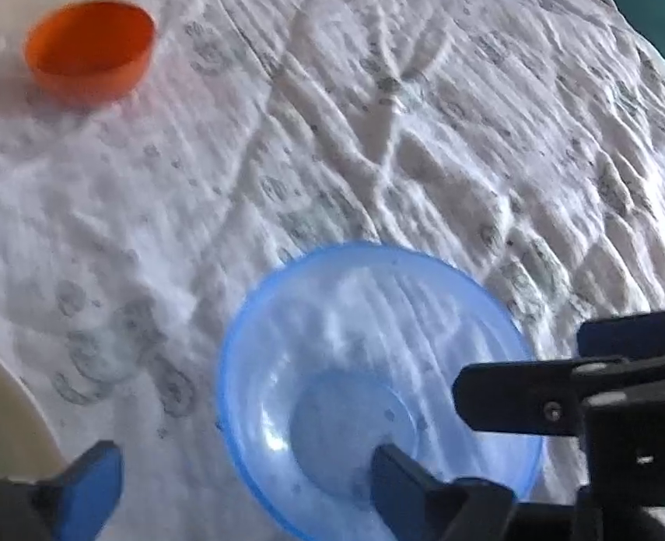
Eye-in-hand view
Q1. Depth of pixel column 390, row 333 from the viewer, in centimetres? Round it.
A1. 22

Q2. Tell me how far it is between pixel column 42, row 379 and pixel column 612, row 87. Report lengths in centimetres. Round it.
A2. 41

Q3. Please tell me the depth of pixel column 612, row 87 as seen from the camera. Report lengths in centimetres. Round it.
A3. 38

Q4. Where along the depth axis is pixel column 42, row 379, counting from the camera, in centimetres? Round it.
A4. 18

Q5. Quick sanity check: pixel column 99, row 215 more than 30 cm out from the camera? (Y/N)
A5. N

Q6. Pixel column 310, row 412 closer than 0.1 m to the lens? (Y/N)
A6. N

